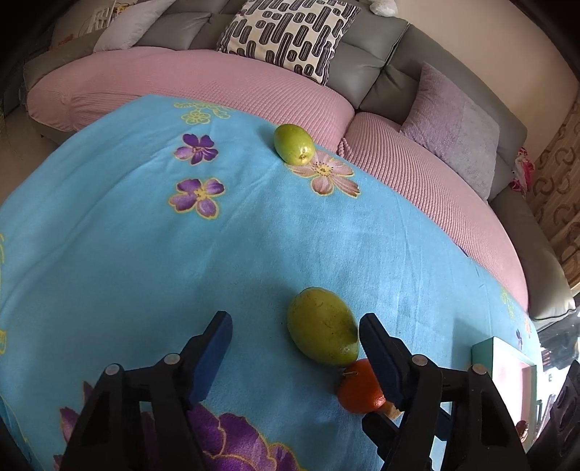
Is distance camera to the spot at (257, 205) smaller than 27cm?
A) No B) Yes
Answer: B
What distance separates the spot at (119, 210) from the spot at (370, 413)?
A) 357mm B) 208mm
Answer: B
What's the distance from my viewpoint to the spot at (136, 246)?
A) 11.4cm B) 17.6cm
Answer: A
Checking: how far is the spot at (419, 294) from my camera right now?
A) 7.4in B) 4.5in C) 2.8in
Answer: A
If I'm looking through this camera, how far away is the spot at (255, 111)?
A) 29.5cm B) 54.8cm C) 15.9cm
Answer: A
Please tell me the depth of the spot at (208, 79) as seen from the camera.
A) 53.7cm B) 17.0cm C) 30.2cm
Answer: C
